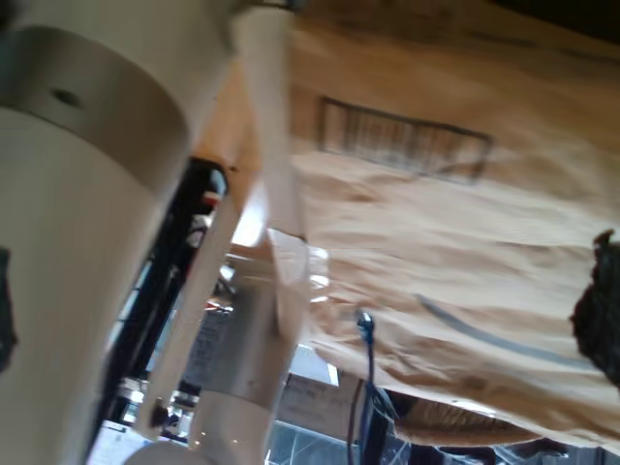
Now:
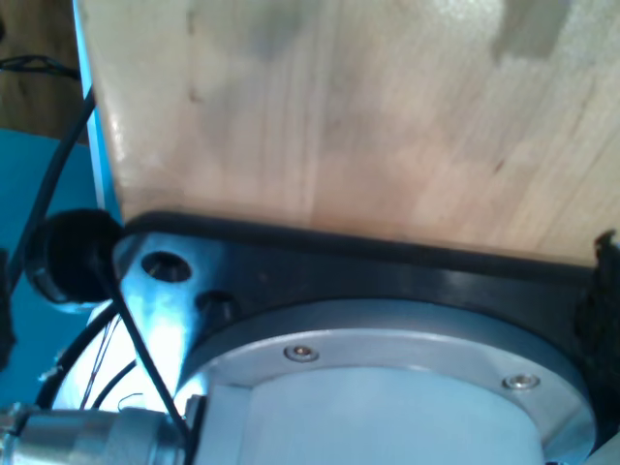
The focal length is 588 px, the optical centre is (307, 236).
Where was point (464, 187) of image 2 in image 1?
out of view
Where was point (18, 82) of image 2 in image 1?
out of view
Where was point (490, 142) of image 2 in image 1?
out of view
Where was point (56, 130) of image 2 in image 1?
out of view
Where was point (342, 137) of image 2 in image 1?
out of view
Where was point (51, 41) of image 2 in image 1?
out of view
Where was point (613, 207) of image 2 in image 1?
out of view
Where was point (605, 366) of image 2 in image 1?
on the gripper
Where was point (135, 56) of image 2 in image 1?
out of view
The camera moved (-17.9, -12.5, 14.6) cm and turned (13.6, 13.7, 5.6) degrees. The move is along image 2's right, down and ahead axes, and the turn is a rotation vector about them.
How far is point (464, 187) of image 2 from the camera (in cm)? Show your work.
In image 1: out of view, so can't triangulate
Estimated depth ≈ 12.1 cm
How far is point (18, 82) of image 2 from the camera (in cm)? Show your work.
In image 1: out of view, so can't triangulate
Estimated depth ≈ 109.8 cm
